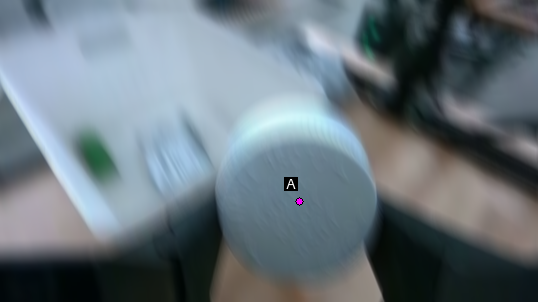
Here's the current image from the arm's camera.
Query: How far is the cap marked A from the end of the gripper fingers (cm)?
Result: That's about 2.6 centimeters.
